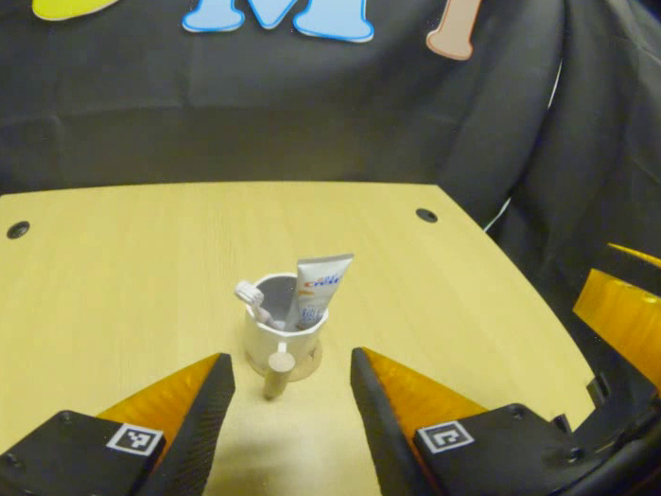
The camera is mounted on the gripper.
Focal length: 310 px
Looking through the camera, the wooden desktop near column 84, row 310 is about 31 cm away.
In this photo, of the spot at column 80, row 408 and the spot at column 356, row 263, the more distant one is the spot at column 356, row 263.
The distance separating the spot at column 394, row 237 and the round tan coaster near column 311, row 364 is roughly 36 cm.
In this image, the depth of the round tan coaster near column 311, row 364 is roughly 36 cm.
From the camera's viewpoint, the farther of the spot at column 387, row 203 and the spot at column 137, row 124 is the spot at column 387, row 203.
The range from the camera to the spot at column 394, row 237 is 62 cm.
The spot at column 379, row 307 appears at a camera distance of 46 cm.
